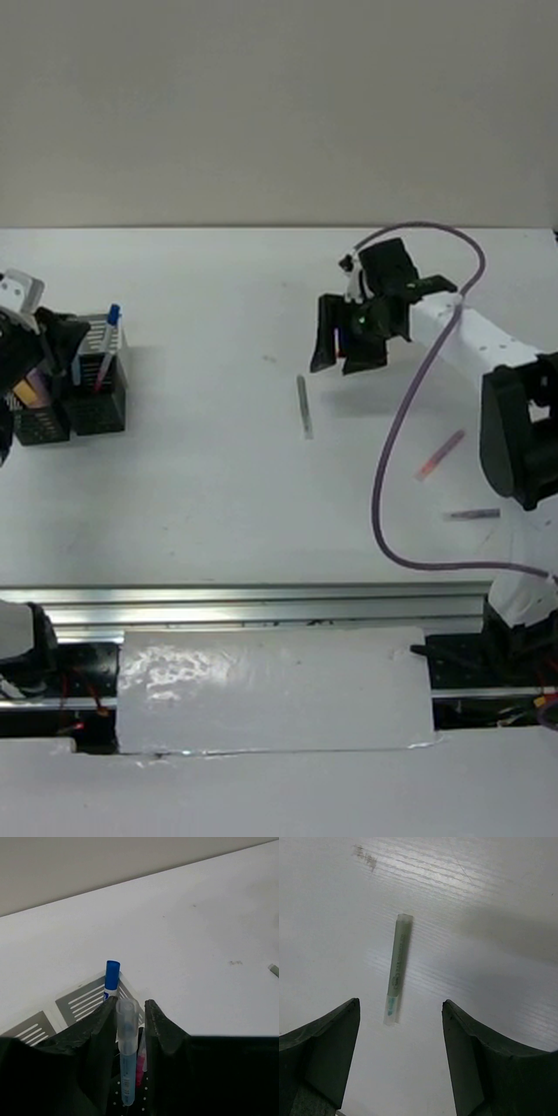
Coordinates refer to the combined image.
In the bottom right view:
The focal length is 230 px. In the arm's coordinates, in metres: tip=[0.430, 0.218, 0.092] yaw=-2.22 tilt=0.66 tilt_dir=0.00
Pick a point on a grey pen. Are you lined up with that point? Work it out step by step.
Grey pen: at (396, 969)
Where the gripper would land if lowered straight down: (436, 971)
Error right in the image ≈ -0.039 m
Error up in the image ≈ -0.003 m
Image right, in the arm's axes = (cos(yaw), sin(yaw)) = (cos(-2.22), sin(-2.22)) = (-0.605, -0.797)
Image up, in the arm's axes = (-sin(yaw), cos(yaw)) = (0.797, -0.605)
Move = error right × image right + error up × image up = -0.039 × (-0.605, -0.797) + (-0.003) × (0.797, -0.605) = (0.021, 0.033) m
Goal = tip + move = (0.430, 0.218) + (0.021, 0.033) = (0.451, 0.251) m
Length of the move = √(0.021² + 0.033²) = 0.039 m
Lined up (within 0.02 m)? 0.039 ≥ 0.02, so no
